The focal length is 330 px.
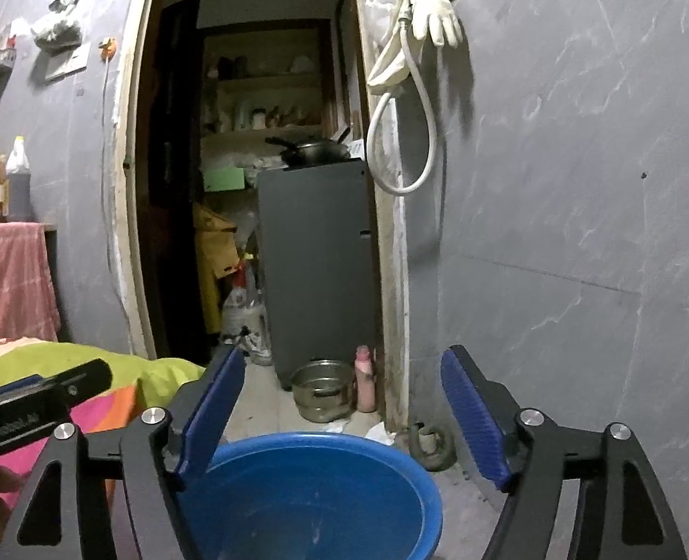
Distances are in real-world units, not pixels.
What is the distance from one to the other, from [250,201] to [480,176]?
5.008ft

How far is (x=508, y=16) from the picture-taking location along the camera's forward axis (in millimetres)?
390

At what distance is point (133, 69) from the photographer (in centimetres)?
64.9

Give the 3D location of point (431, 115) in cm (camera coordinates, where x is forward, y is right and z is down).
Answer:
(67.9, 20.2, -37.2)

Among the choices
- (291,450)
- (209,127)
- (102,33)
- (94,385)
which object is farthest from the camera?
(209,127)

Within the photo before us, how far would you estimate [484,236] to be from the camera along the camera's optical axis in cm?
63.5

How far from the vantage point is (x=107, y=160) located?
672mm

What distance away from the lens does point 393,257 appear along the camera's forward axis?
860 millimetres

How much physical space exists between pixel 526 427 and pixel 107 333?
971 millimetres

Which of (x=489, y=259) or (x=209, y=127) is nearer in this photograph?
(x=489, y=259)

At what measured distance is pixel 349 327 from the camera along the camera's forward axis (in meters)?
1.25

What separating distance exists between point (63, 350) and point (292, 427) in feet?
2.61

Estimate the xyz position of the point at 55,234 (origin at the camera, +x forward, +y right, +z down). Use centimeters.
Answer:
(65.7, -79.8, -11.1)

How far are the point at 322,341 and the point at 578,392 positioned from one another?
0.95 m

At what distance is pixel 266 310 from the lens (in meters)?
1.22

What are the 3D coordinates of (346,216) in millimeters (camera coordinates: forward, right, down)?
(1192, 9, -228)

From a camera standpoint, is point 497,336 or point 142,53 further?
point 142,53

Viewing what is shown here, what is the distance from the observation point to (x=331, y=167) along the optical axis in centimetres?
115.5

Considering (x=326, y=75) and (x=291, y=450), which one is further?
(x=326, y=75)

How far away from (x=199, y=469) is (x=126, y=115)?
0.93 meters

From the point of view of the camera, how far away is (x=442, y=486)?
2.330 feet

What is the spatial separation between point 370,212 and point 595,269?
2.179 ft

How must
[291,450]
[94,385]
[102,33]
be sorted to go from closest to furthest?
[94,385] → [291,450] → [102,33]
